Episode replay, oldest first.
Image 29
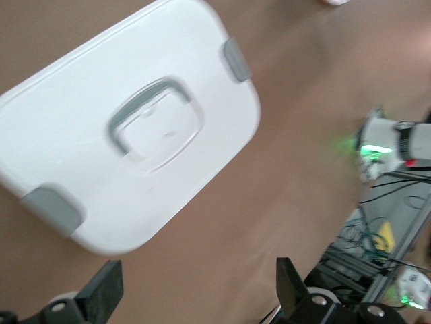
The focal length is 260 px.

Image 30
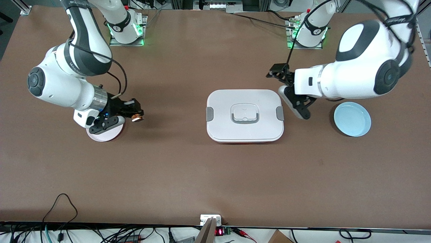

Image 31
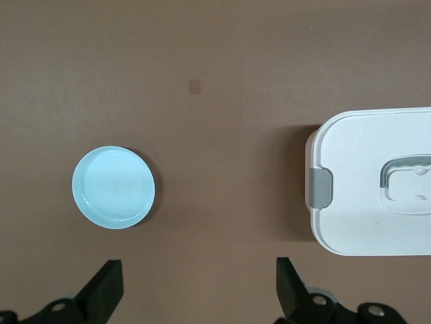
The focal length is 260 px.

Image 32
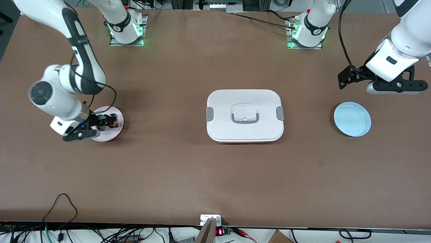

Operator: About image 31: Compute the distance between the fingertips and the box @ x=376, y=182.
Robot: 35.7 cm
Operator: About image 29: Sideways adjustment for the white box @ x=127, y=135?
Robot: left by 10.3 cm
